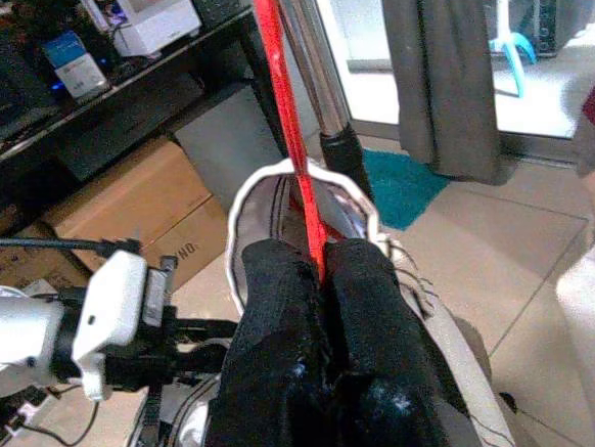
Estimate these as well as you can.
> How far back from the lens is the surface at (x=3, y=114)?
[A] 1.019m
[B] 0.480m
A
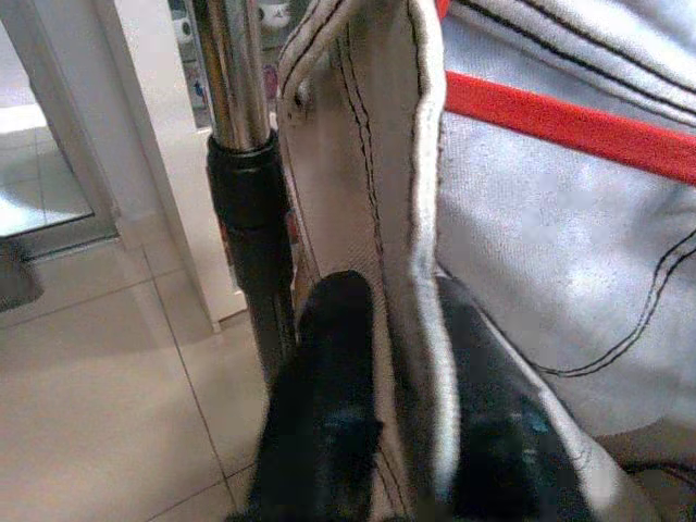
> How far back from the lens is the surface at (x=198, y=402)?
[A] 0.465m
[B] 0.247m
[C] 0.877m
C
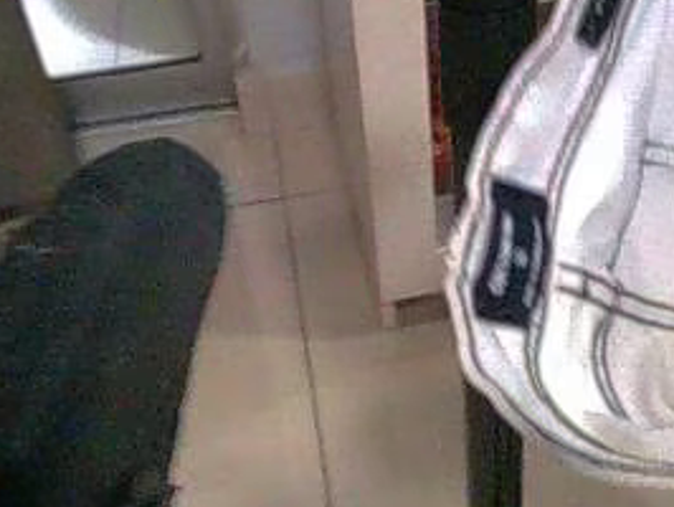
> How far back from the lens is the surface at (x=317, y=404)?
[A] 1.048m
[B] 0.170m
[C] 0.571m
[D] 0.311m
A
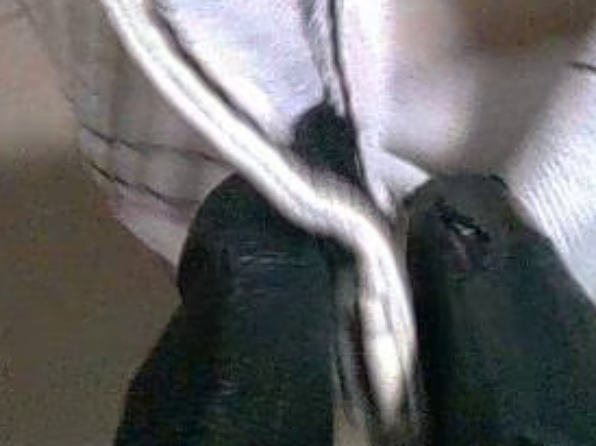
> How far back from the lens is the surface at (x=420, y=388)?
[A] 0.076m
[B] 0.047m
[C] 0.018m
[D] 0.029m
A
